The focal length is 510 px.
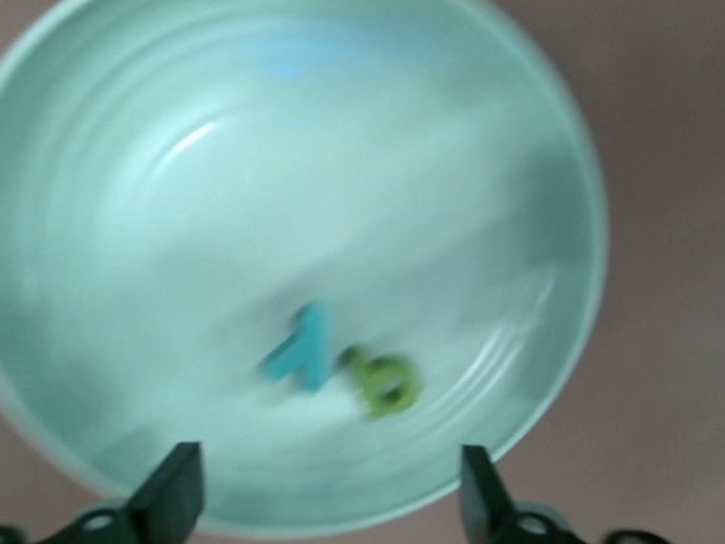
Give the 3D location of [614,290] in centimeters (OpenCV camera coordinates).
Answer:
(10.1, 0.7, 19.9)

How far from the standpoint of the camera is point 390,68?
15.0 cm

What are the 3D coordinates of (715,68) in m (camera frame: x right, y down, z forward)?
(0.120, -0.069, 0.169)

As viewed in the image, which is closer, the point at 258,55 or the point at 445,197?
the point at 258,55

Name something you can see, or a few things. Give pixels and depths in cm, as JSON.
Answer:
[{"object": "green plate", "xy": [210, 159], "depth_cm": 15.9}]

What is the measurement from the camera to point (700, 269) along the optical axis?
0.199 metres

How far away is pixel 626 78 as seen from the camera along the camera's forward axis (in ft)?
0.551

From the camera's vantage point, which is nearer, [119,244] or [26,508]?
[119,244]

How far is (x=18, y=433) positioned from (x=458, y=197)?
19.3cm

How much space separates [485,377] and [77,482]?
17.4cm

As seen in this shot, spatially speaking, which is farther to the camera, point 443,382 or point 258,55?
point 443,382

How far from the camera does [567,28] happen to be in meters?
0.161

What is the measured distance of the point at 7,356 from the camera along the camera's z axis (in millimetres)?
160

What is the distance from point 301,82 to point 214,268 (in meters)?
0.068

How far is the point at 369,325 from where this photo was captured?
188mm

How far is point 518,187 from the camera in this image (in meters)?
0.165

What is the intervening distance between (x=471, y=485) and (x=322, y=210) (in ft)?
0.313

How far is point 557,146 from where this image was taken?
153 millimetres
